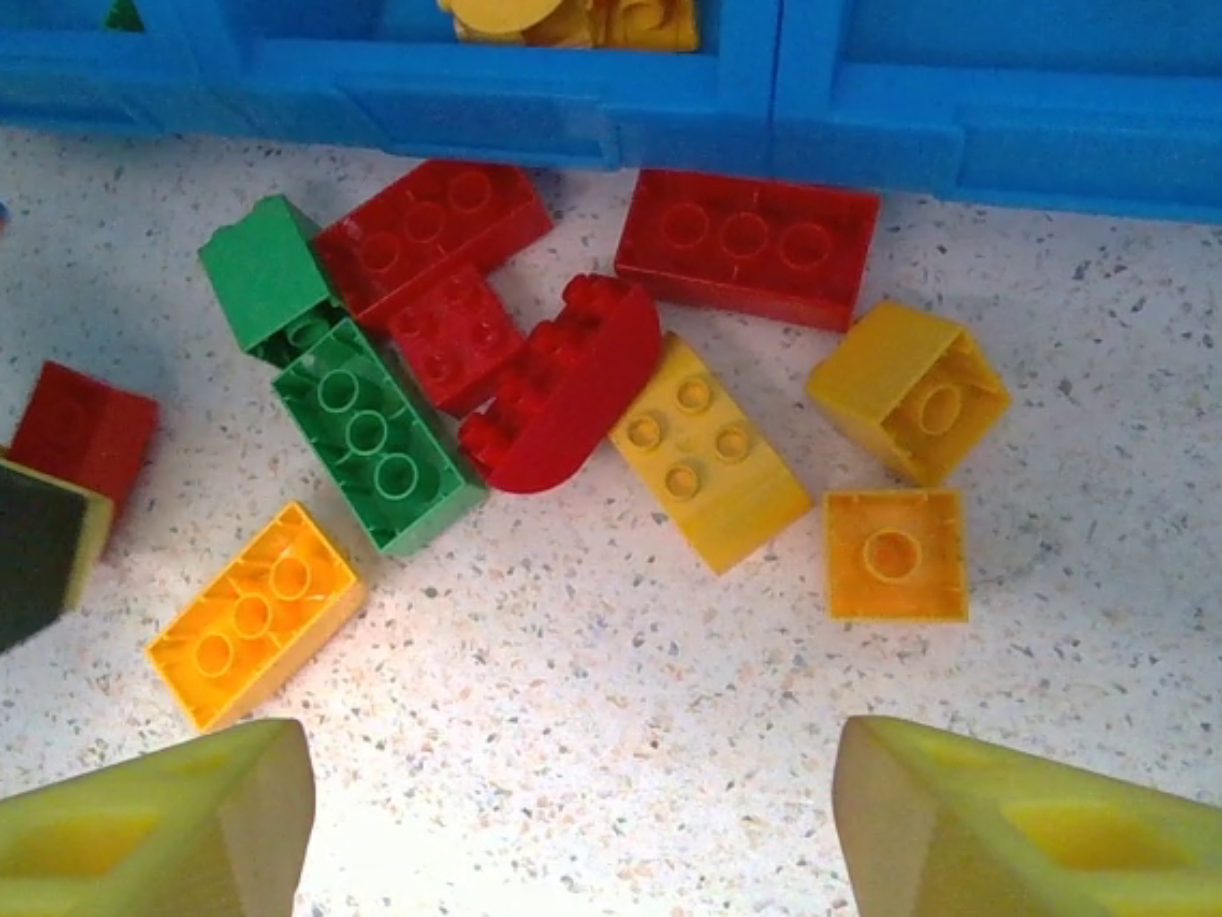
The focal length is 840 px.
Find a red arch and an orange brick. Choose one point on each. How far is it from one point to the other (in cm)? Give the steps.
Red arch: pixel (561, 383), depth ≈ 21.2 cm
Orange brick: pixel (256, 613), depth ≈ 24.3 cm
Difference in the image plane ≈ 10.9 cm
Depth difference = 24.3 - 21.2 = 3.1 cm
Straight-line distance = √(difference in the image plane² + depth difference²) = √(10.9² + 3.1²) = 11.3 cm
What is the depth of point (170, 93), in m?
0.240
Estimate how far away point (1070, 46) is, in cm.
22.7
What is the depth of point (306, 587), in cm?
23.5
